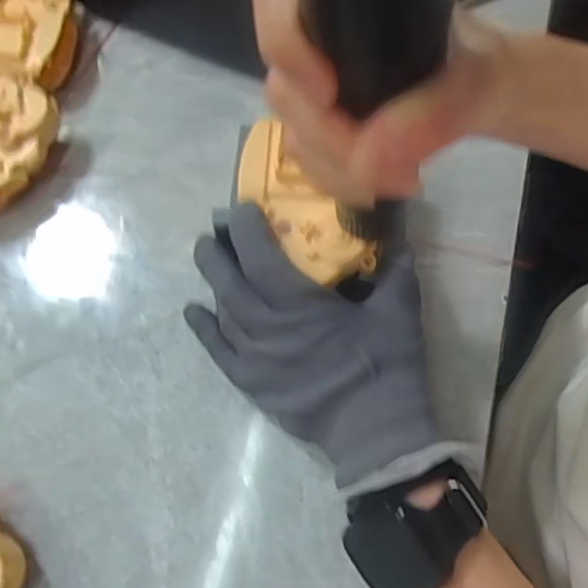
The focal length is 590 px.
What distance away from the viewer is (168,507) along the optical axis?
12.25 inches

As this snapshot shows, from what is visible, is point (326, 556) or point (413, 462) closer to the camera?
point (413, 462)

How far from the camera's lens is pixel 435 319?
0.342 m

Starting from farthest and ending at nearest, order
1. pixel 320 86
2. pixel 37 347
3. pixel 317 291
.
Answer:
pixel 37 347 > pixel 317 291 > pixel 320 86

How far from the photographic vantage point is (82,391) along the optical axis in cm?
34.0

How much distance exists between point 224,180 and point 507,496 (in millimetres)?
282

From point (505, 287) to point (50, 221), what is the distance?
286 mm

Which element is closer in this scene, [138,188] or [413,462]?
[413,462]

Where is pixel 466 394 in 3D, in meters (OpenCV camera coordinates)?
(0.098, 0.057, 0.323)

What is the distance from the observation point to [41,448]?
0.329 meters

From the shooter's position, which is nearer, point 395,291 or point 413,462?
point 413,462

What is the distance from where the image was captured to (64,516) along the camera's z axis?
0.315m

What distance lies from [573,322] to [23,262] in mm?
373

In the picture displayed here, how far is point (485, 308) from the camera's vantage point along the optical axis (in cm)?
34.4

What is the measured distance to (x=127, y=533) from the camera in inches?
12.16

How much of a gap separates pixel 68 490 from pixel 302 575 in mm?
131

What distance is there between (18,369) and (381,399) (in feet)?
0.685

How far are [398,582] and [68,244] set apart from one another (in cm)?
27.4

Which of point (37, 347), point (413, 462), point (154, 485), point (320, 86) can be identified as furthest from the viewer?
point (37, 347)

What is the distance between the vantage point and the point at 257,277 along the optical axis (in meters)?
0.287

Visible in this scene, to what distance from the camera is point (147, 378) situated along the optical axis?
0.339m

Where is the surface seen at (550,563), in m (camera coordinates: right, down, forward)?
(0.160, 0.168, 0.349)

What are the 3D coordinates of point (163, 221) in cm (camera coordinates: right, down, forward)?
(-8.1, -4.5, 38.1)
